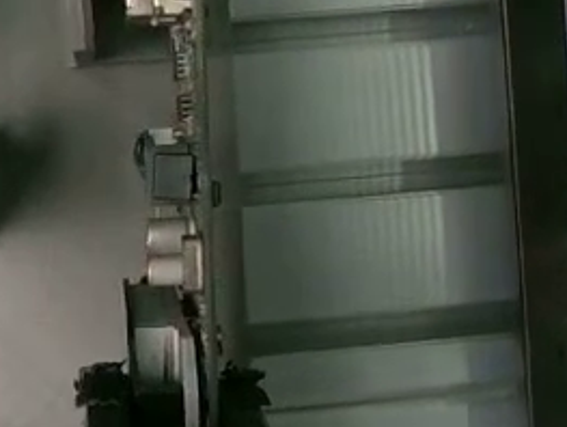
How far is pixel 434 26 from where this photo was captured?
22.5 centimetres

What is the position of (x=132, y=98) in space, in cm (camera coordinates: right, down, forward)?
(-3.8, -2.9, 21.1)

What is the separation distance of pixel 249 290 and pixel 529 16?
0.317 ft

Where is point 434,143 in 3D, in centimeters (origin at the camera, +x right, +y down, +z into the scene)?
(3.8, -1.8, 22.8)

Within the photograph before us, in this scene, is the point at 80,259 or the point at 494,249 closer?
the point at 80,259

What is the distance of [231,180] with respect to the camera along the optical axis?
0.221m

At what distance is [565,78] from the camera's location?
0.217 meters

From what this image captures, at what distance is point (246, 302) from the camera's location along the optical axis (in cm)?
22.5

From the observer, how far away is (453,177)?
0.753 ft

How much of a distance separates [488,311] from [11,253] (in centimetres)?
12.4

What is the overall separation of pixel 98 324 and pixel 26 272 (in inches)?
0.88

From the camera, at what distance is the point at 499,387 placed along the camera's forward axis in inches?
9.30

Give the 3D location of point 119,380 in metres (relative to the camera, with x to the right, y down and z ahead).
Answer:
(-0.028, 0.028, 0.142)

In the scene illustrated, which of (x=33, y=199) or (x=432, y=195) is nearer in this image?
(x=33, y=199)

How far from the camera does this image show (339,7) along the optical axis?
0.221 m

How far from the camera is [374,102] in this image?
22.5cm

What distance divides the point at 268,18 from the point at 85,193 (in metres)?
0.065

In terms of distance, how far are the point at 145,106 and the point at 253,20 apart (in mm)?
36

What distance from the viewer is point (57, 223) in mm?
210

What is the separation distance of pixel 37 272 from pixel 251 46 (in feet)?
0.262

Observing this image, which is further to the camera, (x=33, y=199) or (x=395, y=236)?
(x=395, y=236)
